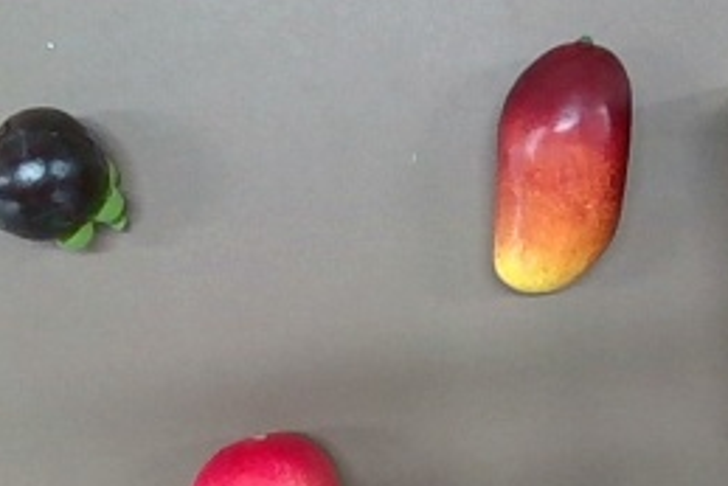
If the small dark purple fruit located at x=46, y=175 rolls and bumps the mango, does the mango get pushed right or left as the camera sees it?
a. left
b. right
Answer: b.
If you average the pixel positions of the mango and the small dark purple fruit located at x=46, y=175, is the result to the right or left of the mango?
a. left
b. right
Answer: a.
